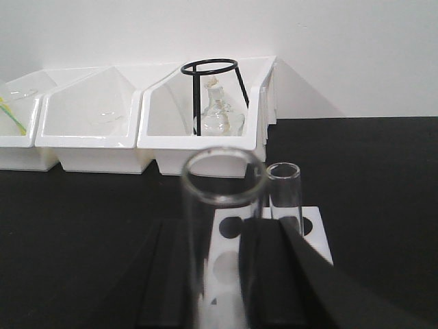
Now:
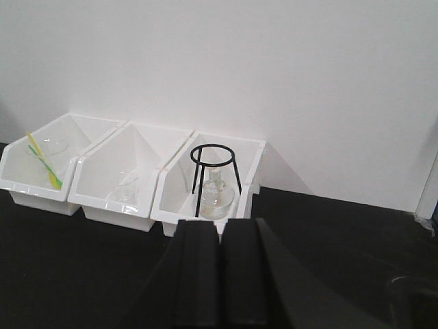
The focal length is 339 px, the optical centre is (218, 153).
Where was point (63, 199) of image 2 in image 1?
[29, 144]
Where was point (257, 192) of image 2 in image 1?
[274, 121]
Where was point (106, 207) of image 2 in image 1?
[81, 144]
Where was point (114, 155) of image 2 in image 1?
[94, 99]
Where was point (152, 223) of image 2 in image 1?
[146, 164]
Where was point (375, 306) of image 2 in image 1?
out of view
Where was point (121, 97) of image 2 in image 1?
[96, 35]
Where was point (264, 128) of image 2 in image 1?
[271, 38]
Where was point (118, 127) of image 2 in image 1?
[97, 70]
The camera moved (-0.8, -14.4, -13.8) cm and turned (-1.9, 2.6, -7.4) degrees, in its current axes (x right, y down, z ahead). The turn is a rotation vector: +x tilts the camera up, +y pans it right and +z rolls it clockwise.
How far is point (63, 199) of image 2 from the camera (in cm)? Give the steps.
Match in image 1: (29, 144)
Lens distortion: small
Without the rotation = (29, 144) rotated by (1.9, -2.6, 7.4) degrees = (11, 106)
Disparity in y = 106 - 199 = -93 px
Pixels from centre = 106 - 153 = -47 px
Depth = (focal length * move down - pixels from centre * move ahead) / disparity = (339 * (-14.4) - (-47) * (-13.8)) / (-93) = (-4881.6 - 648.6) / (-93) = -5530.2 / (-93) = 59.5 cm
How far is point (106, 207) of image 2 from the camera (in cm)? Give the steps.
Match in image 1: (81, 144)
Lens distortion: small
Without the rotation = (81, 144) rotated by (1.9, -2.6, 7.4) degrees = (66, 114)
Disparity in y = 114 - 207 = -93 px
Pixels from centre = 114 - 153 = -39 px
Depth = (focal length * move down - pixels from centre * move ahead) / disparity = (339 * (-14.4) - (-39) * (-13.8)) / (-93) = (-4881.6 - 538.2) / (-93) = -5419.8 / (-93) = 58.3 cm
